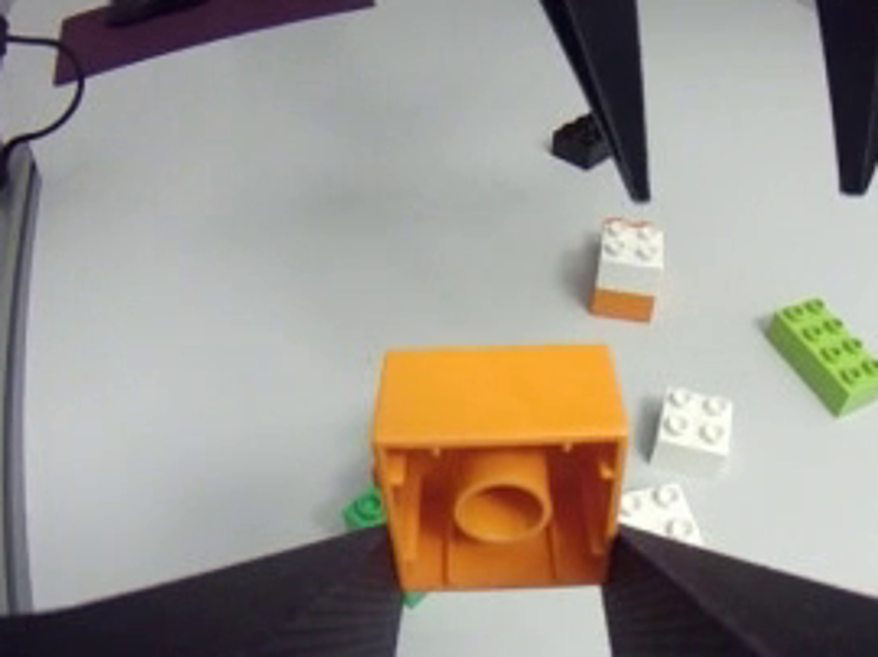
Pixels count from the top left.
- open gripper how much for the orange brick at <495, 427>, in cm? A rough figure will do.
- around 3 cm
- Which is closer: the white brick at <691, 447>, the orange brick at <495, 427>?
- the orange brick
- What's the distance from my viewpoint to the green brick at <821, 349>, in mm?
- around 350 mm
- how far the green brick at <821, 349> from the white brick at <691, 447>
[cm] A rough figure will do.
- around 10 cm
